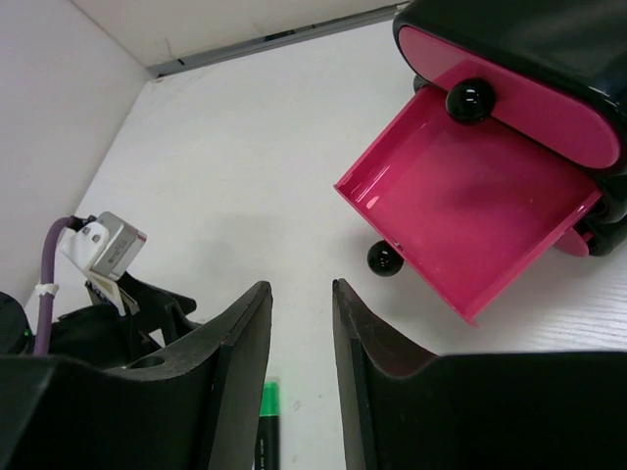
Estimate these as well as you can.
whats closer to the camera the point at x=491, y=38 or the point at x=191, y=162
The point at x=491, y=38.
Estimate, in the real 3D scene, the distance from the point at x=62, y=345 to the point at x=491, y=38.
0.35 m.
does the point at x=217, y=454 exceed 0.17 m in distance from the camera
No.
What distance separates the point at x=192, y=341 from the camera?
0.09 m.
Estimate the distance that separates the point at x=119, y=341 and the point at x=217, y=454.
0.27 m.
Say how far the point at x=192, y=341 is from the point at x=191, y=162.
0.61 m.
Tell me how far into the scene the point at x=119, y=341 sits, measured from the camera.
0.30 m.
